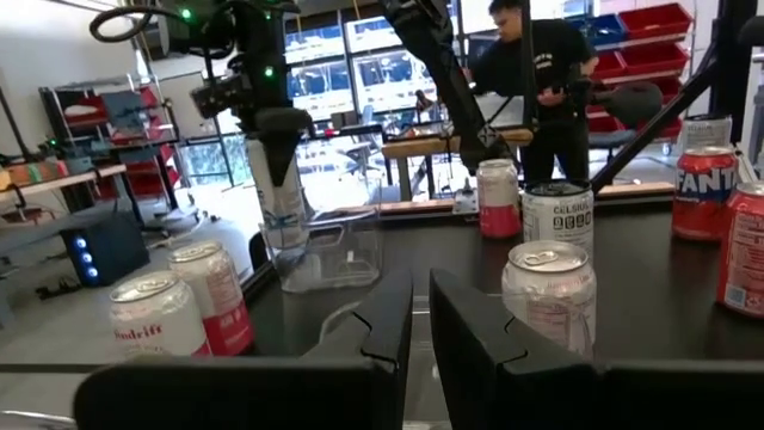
Input: How far to the left or right of where the gripper is pointing is the silver-white soda can at 283,185? Tell me briefly.
Output: Roughly 0.146 m left for the silver-white soda can at 283,185.
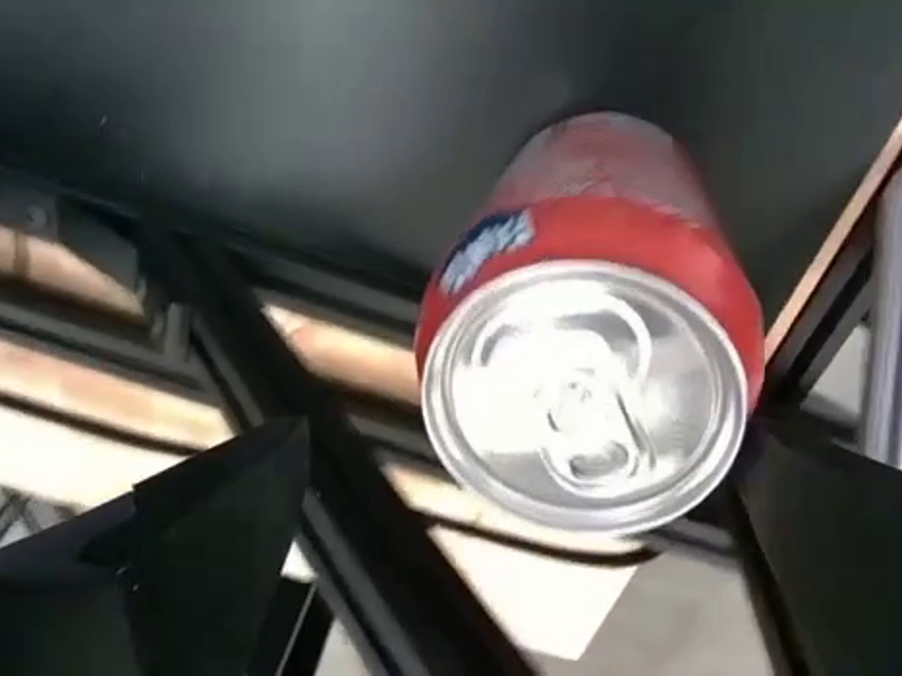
Input: How far to the left or right of where the gripper is pointing is the red soda can at 588,377? Tell me briefly.
Output: Roughly 0.009 m right for the red soda can at 588,377.
